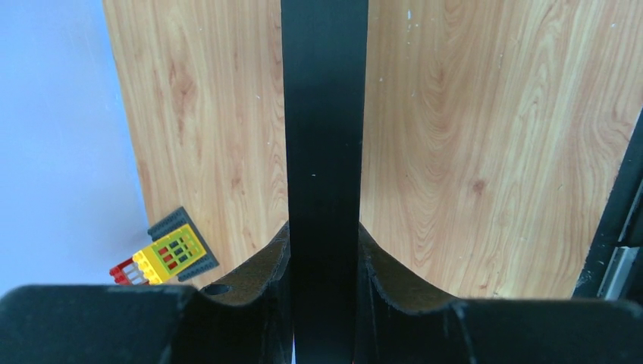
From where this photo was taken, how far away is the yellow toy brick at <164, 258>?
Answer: 53.5 centimetres
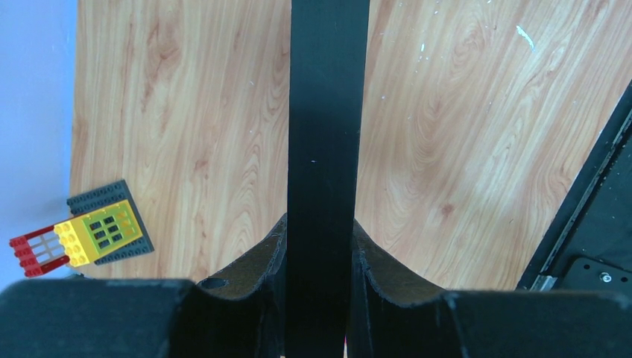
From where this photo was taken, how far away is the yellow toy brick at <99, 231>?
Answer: 45.8 centimetres
